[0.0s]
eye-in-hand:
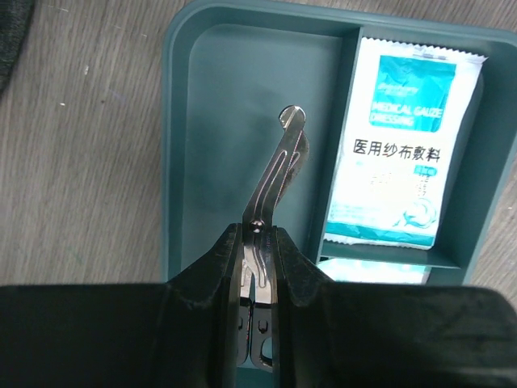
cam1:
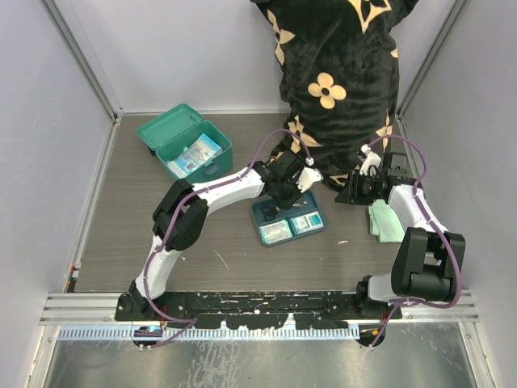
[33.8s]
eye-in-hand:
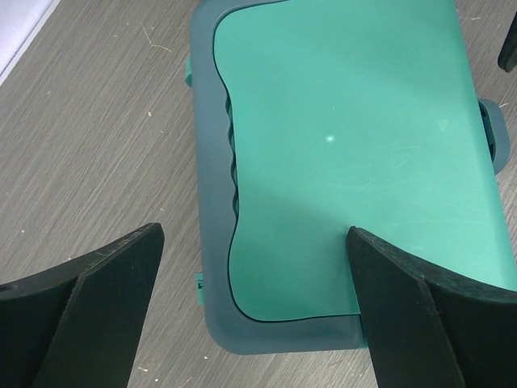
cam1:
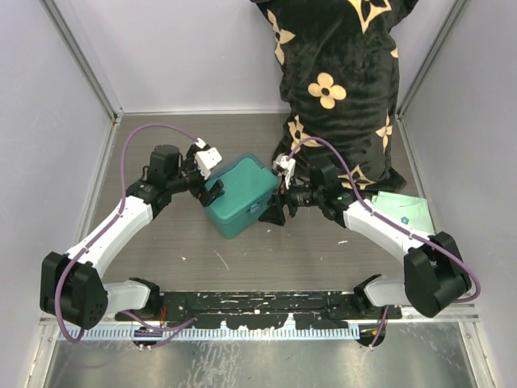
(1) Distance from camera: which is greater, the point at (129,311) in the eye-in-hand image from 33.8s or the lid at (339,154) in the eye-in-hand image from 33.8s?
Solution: the lid at (339,154) in the eye-in-hand image from 33.8s
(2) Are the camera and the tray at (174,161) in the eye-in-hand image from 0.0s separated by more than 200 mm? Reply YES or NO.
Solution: NO
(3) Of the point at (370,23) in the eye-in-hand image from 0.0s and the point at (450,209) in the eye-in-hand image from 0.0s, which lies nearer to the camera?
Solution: the point at (370,23) in the eye-in-hand image from 0.0s
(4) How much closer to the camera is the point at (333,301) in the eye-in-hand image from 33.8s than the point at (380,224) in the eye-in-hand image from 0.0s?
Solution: 22 mm
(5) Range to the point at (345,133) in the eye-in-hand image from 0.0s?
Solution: 153 mm
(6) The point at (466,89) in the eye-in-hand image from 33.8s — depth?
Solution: 156 mm
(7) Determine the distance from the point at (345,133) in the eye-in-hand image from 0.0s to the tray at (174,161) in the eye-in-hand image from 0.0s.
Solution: 84 mm
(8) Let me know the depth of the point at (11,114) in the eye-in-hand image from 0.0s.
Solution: 158 mm
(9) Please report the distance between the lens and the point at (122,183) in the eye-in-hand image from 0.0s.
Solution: 170 mm
